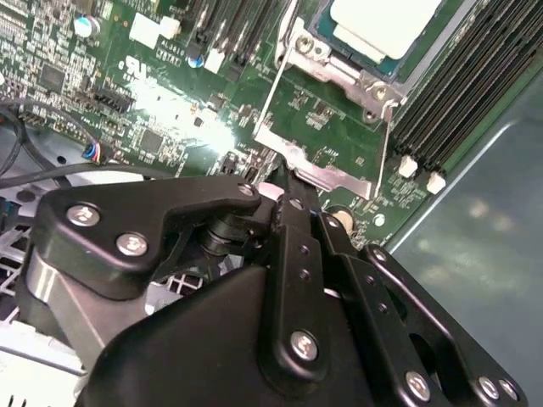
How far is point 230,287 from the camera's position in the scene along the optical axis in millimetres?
76

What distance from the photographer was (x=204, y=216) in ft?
0.319

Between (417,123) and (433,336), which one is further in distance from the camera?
(417,123)

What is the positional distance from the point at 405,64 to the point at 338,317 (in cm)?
14.0

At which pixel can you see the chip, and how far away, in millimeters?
(386, 20), 155 millimeters

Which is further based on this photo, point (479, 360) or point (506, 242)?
point (506, 242)

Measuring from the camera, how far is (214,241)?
0.108m

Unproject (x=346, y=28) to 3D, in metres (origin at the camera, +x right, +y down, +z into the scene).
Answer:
(0.036, -0.082, 0.157)

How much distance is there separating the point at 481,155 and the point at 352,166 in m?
0.071

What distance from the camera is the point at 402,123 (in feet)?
0.604

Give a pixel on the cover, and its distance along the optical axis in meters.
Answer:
(316,172), 0.155 meters

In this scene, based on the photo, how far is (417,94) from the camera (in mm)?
178

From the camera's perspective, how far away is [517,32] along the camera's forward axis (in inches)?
6.42

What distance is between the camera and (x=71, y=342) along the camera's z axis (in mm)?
65

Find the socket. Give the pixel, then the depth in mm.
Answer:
(344, 75), 170 mm

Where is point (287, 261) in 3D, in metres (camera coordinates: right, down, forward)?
(0.004, 0.015, 0.084)

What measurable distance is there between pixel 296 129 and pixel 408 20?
0.074 m

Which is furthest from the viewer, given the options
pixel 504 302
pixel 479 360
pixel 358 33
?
pixel 504 302

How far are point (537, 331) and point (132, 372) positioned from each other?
0.780ft

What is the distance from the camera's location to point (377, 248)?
0.412 feet
